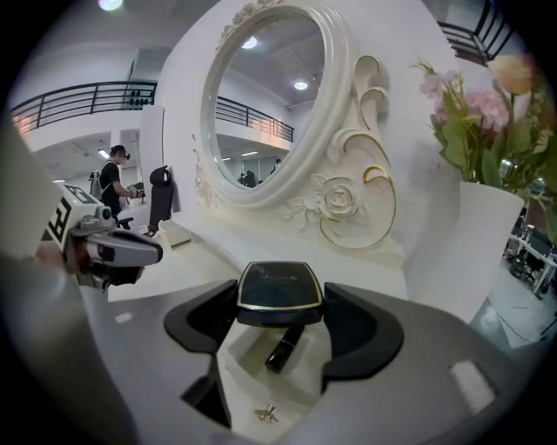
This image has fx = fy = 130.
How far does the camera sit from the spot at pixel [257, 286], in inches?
About 3.9 in.

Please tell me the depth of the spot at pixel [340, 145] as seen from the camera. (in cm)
About 16.6 cm.

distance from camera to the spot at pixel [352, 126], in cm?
About 15.0 cm.

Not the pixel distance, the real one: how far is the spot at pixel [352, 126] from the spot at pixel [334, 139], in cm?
About 3.3 cm.

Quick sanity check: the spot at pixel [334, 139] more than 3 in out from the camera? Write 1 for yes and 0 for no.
1

